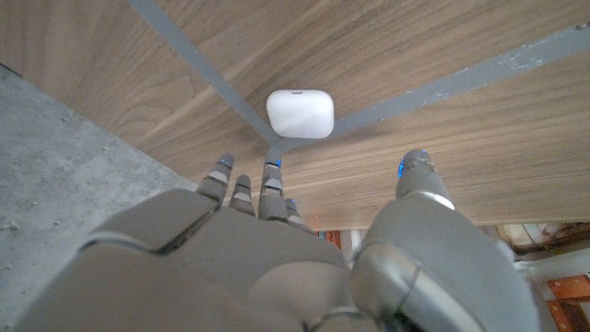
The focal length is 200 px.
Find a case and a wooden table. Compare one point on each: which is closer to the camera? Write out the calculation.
Case: at (300, 112), depth ≈ 17.3 cm
Wooden table: at (442, 46), depth ≈ 13.1 cm
Depths: 13.1 < 17.3
Closer to the camera: wooden table
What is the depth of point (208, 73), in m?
0.182
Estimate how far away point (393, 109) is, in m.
0.175
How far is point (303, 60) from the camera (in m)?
0.156
